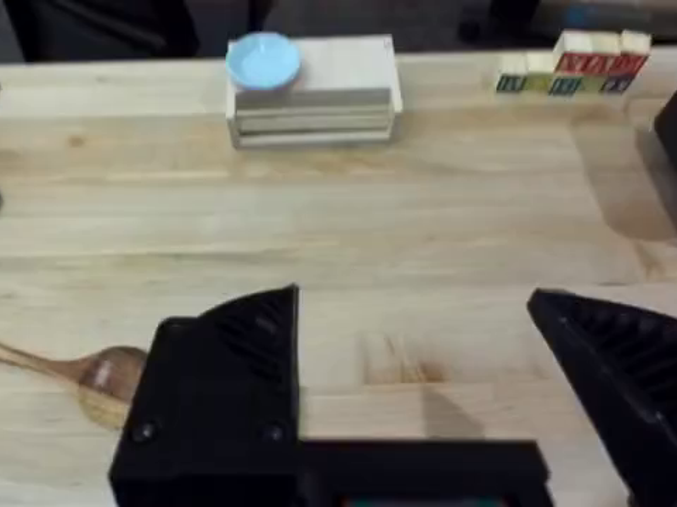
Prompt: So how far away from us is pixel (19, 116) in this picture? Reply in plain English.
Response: The camera is separated from pixel (19, 116) by 0.581 meters.

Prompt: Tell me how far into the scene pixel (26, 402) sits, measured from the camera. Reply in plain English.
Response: The camera sees pixel (26, 402) at a depth of 0.437 meters.

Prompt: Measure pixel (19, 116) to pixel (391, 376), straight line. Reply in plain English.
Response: The 3D distance between pixel (19, 116) and pixel (391, 376) comes to 0.517 meters.

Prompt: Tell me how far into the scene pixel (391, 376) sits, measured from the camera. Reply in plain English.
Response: The range from the camera to pixel (391, 376) is 0.465 meters.

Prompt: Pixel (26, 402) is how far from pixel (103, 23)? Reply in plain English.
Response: The real-world distance between pixel (103, 23) and pixel (26, 402) is approximately 0.850 meters.

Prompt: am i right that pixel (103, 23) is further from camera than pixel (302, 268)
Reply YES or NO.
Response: YES

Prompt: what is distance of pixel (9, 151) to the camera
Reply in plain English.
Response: Along the camera's viewing axis, pixel (9, 151) is 0.557 meters out.

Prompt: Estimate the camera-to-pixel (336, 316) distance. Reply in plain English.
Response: Measured from the camera, pixel (336, 316) is 0.488 meters away.

